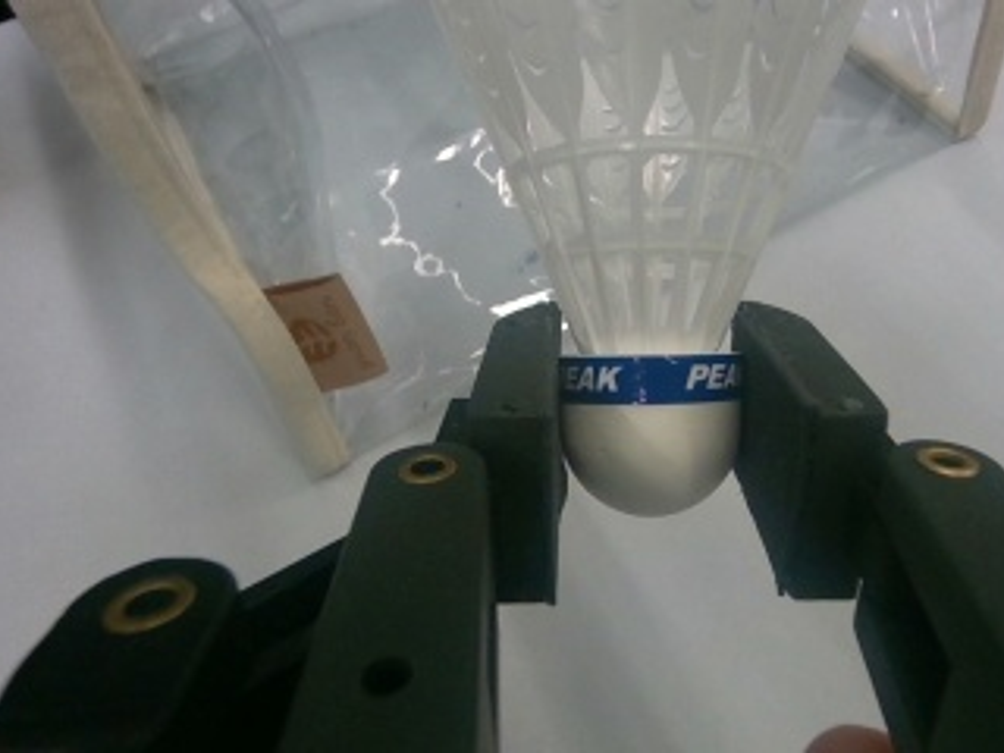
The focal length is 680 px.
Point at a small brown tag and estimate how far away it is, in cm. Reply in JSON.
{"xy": [315, 305], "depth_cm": 15.3}
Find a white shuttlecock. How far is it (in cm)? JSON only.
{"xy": [647, 98], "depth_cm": 8.4}
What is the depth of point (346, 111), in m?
0.26
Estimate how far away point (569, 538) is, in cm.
17.6
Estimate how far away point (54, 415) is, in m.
0.20
